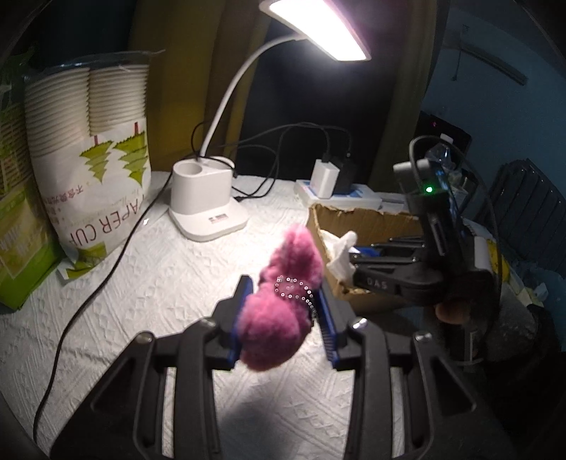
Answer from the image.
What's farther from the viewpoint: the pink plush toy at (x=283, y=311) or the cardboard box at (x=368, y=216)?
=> cardboard box
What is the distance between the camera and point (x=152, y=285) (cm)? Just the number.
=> 19.0
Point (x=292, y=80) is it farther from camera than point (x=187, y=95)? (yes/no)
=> yes
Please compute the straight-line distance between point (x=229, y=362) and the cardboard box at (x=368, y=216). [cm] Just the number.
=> 26.7
